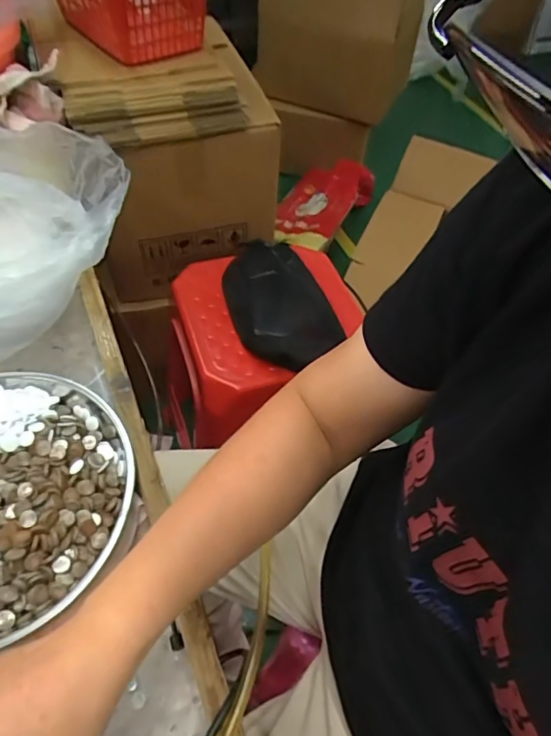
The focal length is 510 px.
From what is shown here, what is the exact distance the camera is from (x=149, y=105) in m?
0.715

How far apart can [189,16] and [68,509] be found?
2.335 ft

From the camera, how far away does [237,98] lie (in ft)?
2.489

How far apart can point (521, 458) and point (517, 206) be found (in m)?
0.120

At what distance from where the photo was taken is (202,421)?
2.481 ft

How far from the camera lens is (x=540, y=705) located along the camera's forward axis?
0.227 metres

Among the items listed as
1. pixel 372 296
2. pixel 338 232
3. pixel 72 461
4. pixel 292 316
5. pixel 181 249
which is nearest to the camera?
pixel 72 461

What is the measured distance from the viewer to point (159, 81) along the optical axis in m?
0.736

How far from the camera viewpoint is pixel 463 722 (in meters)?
0.299

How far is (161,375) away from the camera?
3.672ft

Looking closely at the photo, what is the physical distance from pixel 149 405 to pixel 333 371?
823 mm

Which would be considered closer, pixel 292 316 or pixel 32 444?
pixel 32 444

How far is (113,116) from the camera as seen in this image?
0.710 m

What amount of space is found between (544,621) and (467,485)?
0.223ft

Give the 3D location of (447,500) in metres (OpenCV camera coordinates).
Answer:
(0.092, 0.070, 0.273)

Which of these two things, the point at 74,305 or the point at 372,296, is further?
the point at 372,296

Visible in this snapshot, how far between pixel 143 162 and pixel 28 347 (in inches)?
14.49

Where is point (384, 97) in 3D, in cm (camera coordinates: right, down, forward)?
(31.6, -78.6, 149.3)

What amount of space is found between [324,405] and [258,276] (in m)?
0.453

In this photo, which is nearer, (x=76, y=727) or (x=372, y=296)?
(x=76, y=727)

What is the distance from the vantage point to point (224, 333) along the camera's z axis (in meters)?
0.794

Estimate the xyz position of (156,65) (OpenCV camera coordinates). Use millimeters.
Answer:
(-176, -447, 759)

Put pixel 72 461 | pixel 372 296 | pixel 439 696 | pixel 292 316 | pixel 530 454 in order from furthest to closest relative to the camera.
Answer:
pixel 372 296, pixel 292 316, pixel 72 461, pixel 439 696, pixel 530 454
